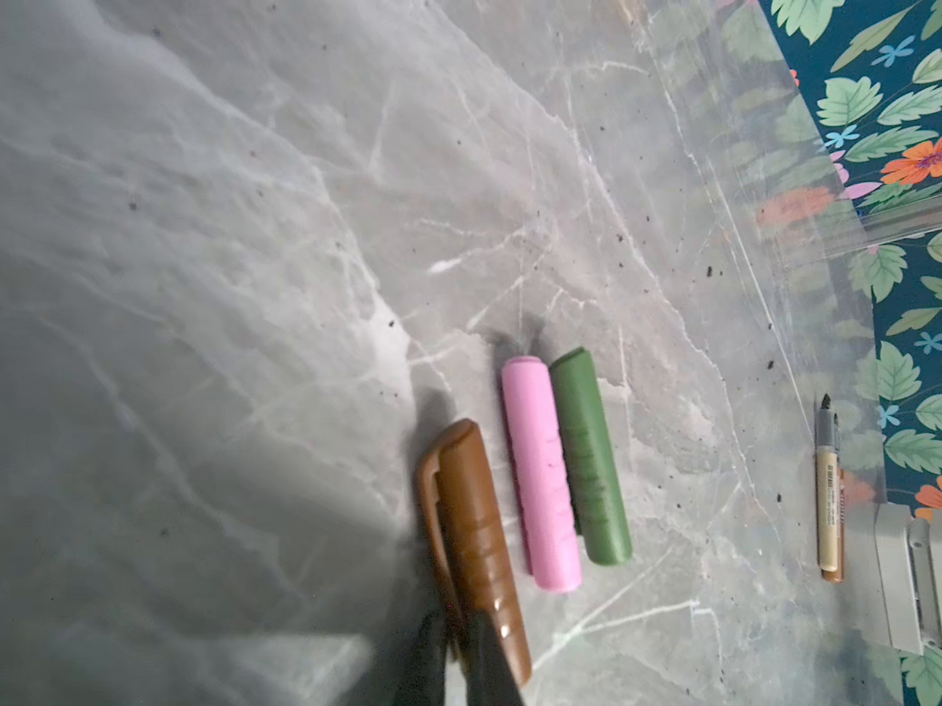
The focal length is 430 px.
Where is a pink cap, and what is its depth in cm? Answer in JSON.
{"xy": [524, 374], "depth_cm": 11.1}
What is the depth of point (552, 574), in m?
0.11
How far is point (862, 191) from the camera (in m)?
0.57
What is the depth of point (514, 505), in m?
0.12
